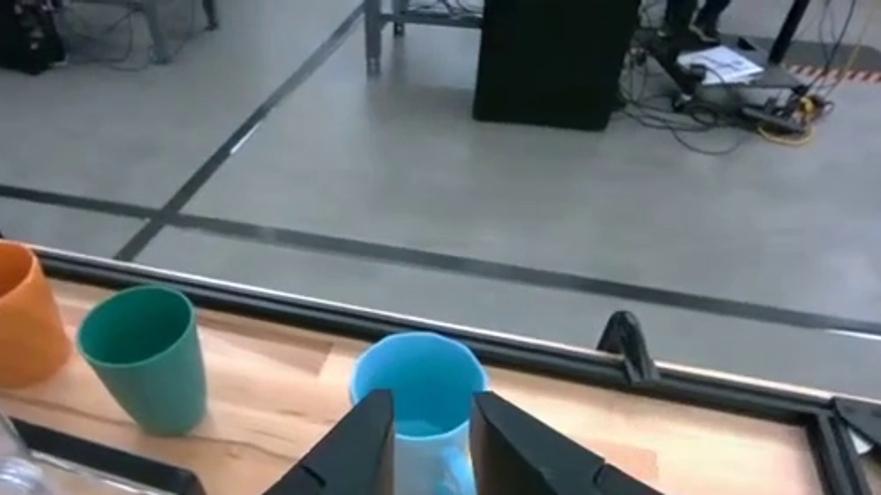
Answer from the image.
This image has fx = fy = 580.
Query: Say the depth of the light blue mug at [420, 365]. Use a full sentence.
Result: The light blue mug at [420, 365] lies at roughly 41.1cm from the camera.
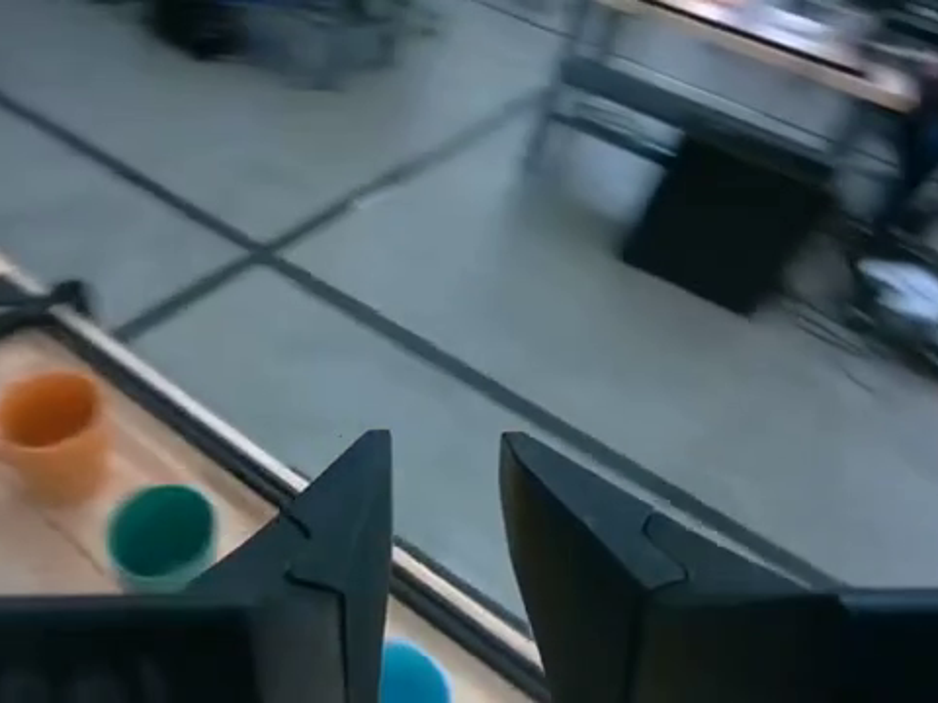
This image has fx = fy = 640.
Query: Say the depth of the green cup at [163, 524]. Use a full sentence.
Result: The green cup at [163, 524] lies at roughly 50.6cm from the camera.
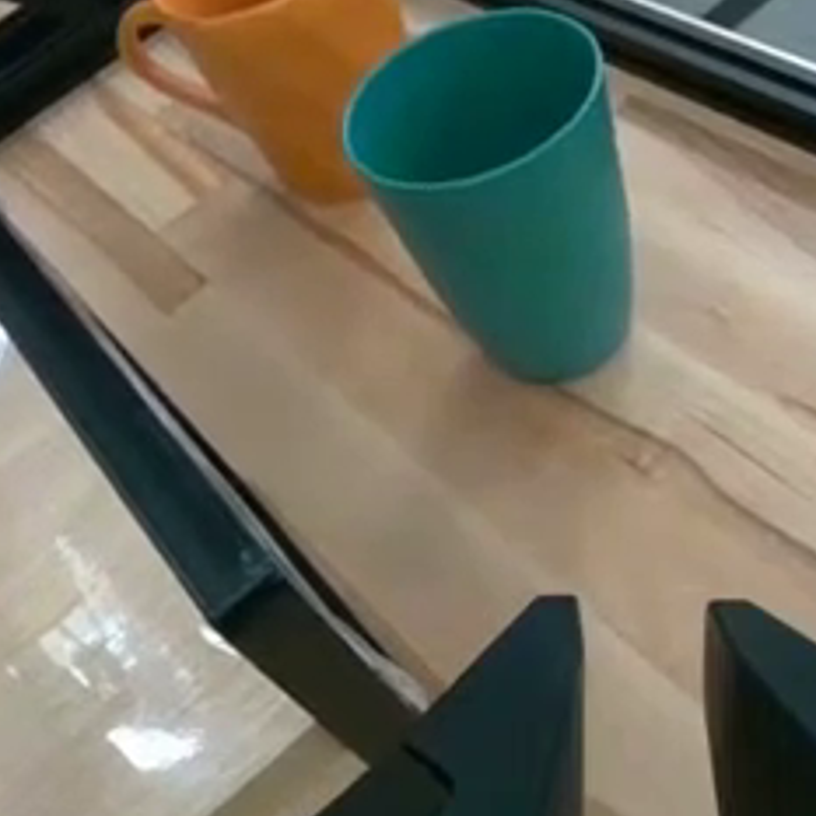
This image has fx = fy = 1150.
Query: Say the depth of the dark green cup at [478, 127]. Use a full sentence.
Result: The dark green cup at [478, 127] lies at roughly 36.8cm from the camera.
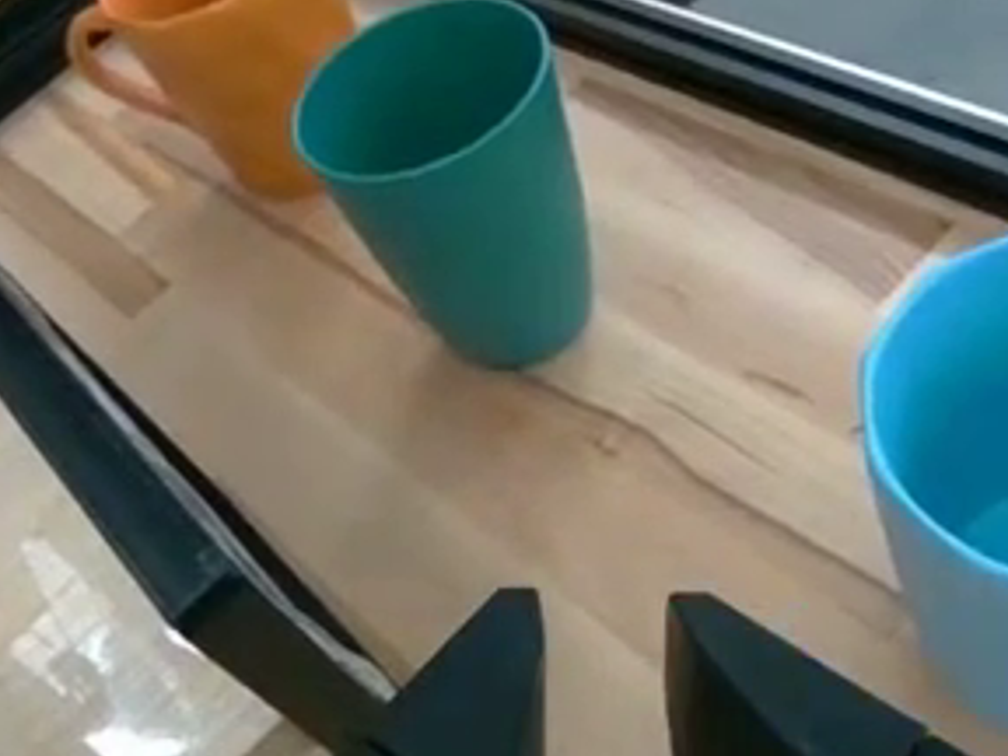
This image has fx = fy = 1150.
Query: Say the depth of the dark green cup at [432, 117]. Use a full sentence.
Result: The dark green cup at [432, 117] lies at roughly 36.7cm from the camera.
